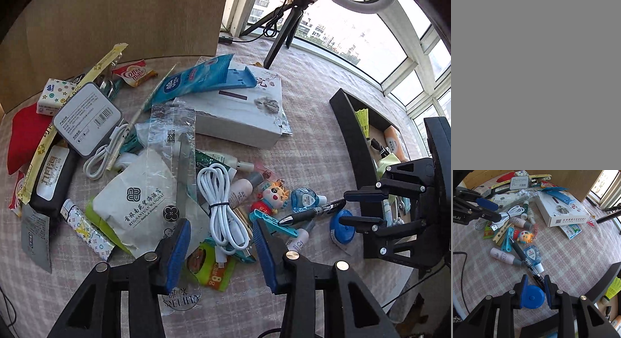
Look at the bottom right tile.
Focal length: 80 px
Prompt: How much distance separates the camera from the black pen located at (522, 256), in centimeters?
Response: ~14.2 cm

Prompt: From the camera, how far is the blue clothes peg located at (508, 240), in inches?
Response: ~5.8 in

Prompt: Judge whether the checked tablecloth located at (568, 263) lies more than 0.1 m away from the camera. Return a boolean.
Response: true

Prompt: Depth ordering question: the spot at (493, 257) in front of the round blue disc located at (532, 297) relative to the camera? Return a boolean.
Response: false

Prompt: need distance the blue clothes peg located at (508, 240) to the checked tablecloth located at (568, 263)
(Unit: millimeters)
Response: ~135 mm

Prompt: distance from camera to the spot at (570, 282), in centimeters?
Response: ~15.5 cm

